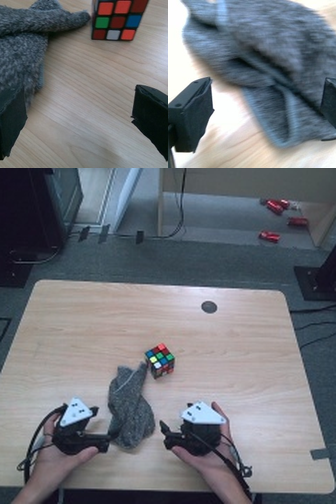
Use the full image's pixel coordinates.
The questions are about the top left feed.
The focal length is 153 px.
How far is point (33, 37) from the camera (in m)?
0.17
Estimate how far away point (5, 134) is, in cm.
7.0
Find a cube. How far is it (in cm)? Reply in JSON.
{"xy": [120, 19], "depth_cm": 18.0}
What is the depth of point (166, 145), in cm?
7.1
